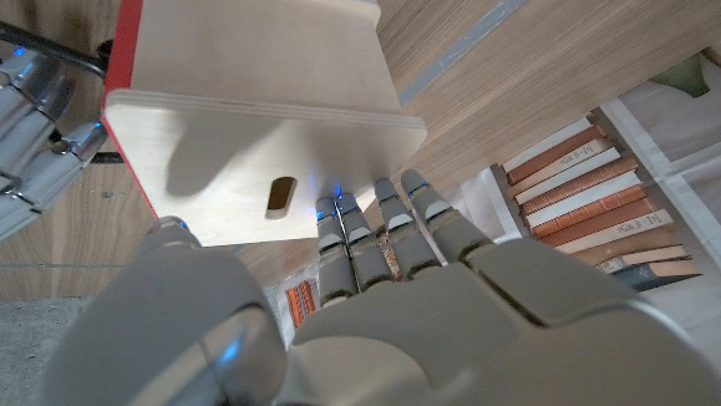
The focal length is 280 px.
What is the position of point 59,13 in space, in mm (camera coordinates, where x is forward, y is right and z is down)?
(154, -178, -103)

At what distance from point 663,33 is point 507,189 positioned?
0.223m

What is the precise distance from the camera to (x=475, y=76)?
0.966 ft

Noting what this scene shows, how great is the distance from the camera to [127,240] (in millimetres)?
381

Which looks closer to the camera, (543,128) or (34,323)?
(543,128)

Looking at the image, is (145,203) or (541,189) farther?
(541,189)

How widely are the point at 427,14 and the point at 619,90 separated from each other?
0.326 m

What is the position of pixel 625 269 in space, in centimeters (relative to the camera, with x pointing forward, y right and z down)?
(36.4, 32.5, 7.6)

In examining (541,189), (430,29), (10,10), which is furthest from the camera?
(541,189)

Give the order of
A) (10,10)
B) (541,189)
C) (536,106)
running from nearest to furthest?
1. (10,10)
2. (536,106)
3. (541,189)

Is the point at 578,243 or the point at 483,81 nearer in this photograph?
the point at 483,81

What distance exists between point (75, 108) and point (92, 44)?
6.3 centimetres

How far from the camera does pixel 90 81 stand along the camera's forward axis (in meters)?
0.189

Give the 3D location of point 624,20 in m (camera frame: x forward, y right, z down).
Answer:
(0.289, 0.252, -0.160)

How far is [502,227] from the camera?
46.9 cm

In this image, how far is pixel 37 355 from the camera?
1.569 ft

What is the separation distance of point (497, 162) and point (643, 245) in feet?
0.648

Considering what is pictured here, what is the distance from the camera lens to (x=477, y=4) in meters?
0.229

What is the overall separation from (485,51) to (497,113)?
0.108 metres

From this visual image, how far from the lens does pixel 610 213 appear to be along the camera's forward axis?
0.381 metres

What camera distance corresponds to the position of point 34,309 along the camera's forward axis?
0.496 m

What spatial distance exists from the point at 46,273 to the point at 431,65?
25.30 inches

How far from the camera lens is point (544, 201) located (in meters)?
0.431
